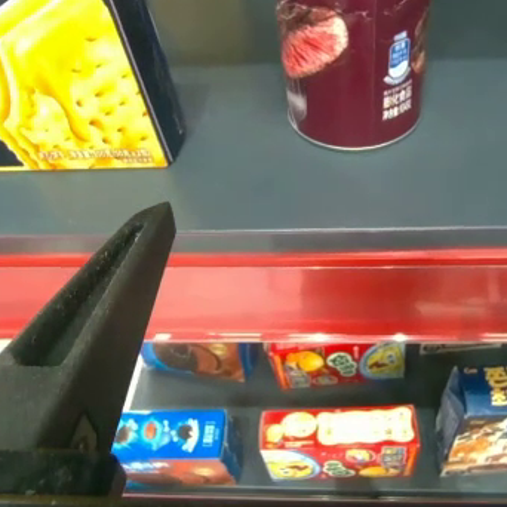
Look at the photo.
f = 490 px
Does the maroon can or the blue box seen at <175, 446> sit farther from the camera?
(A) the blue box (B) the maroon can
(A) the blue box
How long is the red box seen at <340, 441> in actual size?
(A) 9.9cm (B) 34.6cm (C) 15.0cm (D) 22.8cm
(C) 15.0cm
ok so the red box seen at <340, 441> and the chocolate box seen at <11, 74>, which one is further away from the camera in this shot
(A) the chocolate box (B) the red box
(B) the red box
